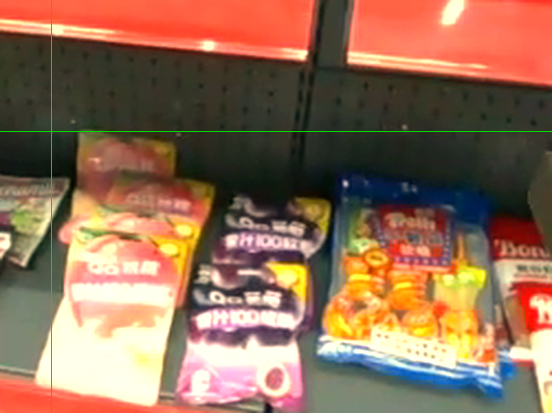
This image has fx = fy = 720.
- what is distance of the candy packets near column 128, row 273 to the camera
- around 0.659 m
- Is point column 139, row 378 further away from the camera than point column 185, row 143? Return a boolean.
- false
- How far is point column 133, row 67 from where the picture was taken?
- around 0.714 m
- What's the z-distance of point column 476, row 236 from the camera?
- around 0.743 m
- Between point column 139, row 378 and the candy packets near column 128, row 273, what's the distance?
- around 0.101 m
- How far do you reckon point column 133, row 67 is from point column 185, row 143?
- around 0.108 m
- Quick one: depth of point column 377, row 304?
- around 0.667 m
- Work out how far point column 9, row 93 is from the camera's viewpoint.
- around 0.742 m
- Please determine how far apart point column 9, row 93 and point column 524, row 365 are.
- around 0.575 m
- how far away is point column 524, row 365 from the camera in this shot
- around 0.669 m
